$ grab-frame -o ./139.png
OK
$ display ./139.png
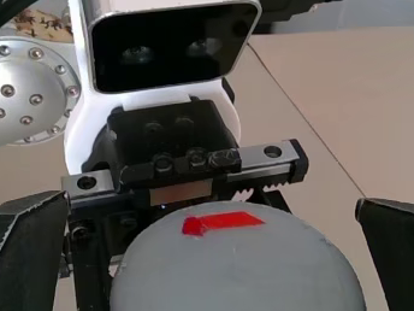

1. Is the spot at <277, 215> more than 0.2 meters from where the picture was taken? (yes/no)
No.
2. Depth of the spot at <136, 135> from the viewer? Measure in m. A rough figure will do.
0.14 meters.
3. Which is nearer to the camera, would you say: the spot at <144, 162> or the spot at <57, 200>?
The spot at <57, 200>.
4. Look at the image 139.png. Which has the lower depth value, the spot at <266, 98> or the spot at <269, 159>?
The spot at <269, 159>.
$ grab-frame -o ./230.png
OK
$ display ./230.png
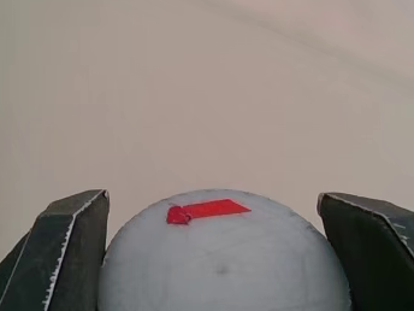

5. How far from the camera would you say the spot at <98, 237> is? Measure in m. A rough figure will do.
0.09 meters.
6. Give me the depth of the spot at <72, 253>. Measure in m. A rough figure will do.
0.07 meters.
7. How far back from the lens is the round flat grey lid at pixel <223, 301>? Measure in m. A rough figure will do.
0.08 meters.
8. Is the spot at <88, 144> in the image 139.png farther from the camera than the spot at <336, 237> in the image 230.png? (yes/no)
Yes.
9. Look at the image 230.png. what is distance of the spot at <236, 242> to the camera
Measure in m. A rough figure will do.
0.09 meters.
